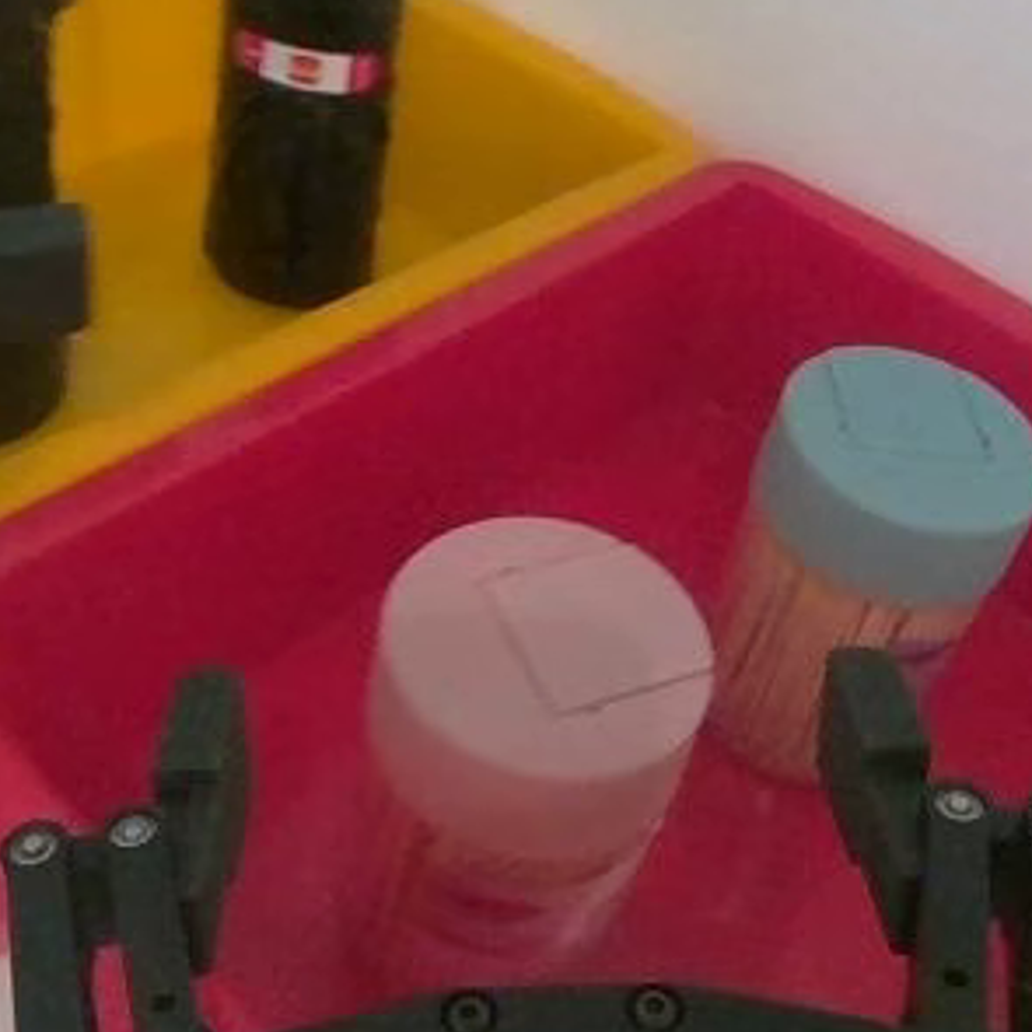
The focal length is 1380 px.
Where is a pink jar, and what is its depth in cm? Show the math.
Pixel: (529, 631)
Opposite edges: (371, 750), (686, 755)
Apparent span = √((686 - 371)² + (755 - 750)²) = 315 px
Real span ≈ 4.5 cm
Depth = focal length · real span / apparent span = 1380 · 4.5 / 315 = 19.7 cm
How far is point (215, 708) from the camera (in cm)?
15.9
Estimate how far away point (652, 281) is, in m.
0.32
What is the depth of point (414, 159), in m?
0.40
